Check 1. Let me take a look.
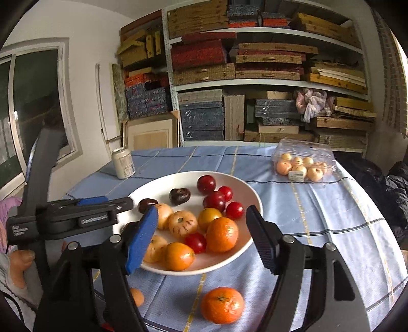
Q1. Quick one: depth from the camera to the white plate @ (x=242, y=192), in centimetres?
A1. It's roughly 28.8 cm from the lens.

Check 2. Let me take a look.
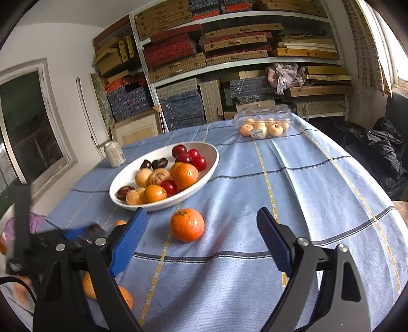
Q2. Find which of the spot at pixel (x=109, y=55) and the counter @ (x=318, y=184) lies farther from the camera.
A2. It would be the spot at pixel (x=109, y=55).

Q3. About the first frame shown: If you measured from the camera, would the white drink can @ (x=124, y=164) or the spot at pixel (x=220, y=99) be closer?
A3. Looks like the white drink can @ (x=124, y=164).

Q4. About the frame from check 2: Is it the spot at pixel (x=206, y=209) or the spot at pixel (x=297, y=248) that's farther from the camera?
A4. The spot at pixel (x=206, y=209), I'd say.

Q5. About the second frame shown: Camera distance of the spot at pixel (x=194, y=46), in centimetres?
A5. Approximately 101.7 cm.

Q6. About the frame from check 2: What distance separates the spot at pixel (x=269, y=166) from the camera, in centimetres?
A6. That's 29.5 cm.

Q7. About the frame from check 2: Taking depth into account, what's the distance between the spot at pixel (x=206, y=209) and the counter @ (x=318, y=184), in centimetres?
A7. Roughly 19.8 cm in a straight line.

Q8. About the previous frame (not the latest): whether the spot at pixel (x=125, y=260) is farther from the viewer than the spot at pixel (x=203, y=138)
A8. No

